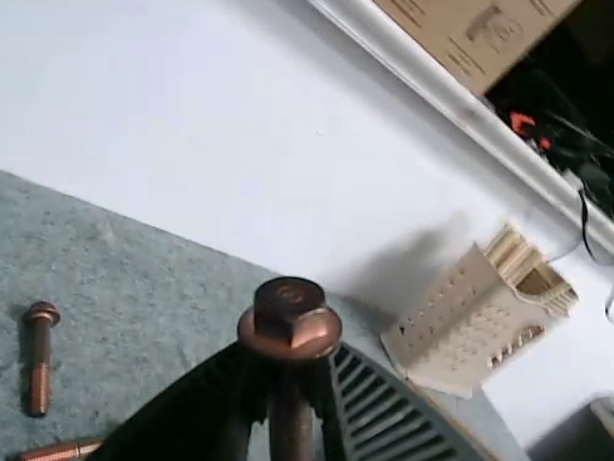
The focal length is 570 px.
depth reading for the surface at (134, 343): 39.1 cm
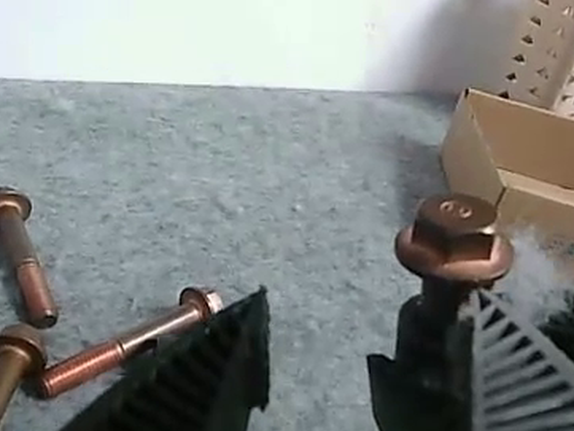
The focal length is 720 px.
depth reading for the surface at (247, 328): 12.4 cm
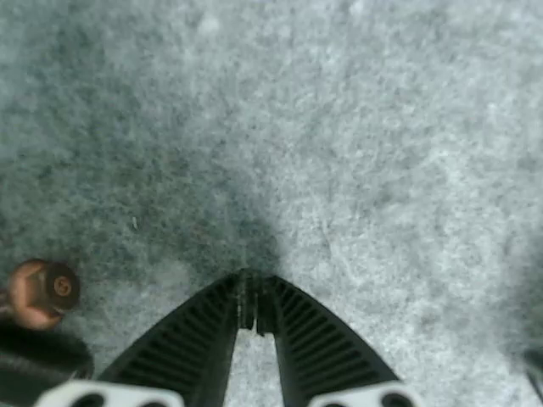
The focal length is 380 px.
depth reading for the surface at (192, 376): 8.1 cm
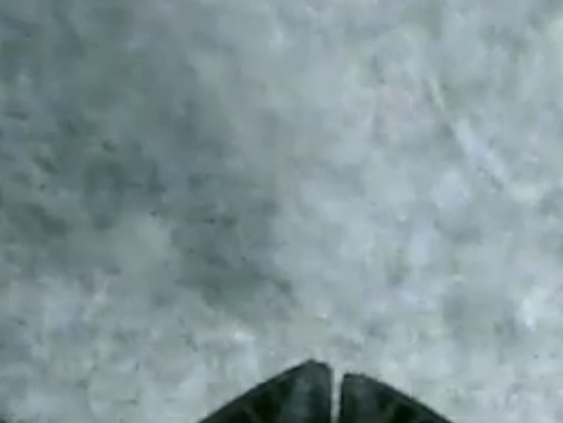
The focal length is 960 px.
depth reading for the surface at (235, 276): 14.6 cm
